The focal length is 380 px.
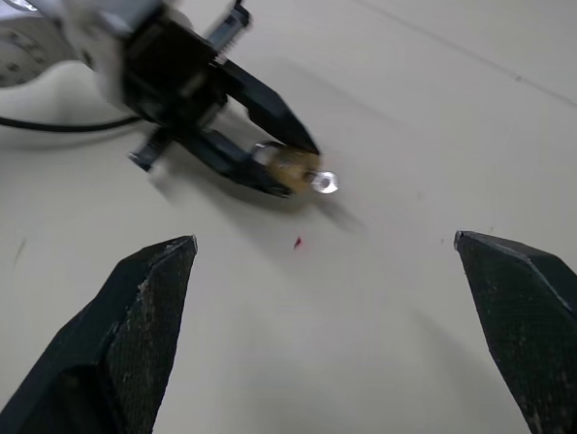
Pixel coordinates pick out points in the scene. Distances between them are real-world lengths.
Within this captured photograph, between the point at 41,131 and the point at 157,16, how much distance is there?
14.5 centimetres

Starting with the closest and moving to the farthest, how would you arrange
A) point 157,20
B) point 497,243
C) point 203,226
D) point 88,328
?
point 88,328 → point 497,243 → point 157,20 → point 203,226

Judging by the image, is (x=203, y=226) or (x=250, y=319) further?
(x=203, y=226)

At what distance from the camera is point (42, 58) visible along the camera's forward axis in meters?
0.206

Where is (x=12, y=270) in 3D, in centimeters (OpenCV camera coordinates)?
(-14.3, 2.8, 19.6)

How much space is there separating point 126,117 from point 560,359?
0.846 ft

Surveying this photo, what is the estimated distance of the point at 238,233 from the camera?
0.687ft

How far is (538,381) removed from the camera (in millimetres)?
69

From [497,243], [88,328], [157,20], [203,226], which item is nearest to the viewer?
[88,328]

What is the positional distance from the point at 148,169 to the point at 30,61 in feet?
0.278

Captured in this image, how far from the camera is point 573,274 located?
0.228 ft

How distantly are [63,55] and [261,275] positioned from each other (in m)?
0.163

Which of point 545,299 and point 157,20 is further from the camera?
point 157,20

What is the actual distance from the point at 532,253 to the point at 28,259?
0.224 metres

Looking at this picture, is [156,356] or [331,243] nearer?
[156,356]

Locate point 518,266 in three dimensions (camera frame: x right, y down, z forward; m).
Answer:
(0.046, 0.010, 0.076)

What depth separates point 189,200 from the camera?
22.3 cm

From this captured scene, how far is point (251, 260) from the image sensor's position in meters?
0.198

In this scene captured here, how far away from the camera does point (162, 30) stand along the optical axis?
0.169 metres

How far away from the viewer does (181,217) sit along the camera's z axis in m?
0.216

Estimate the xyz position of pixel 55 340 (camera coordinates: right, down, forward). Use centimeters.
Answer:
(-3.7, 2.0, 6.0)

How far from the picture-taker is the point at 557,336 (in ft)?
0.211
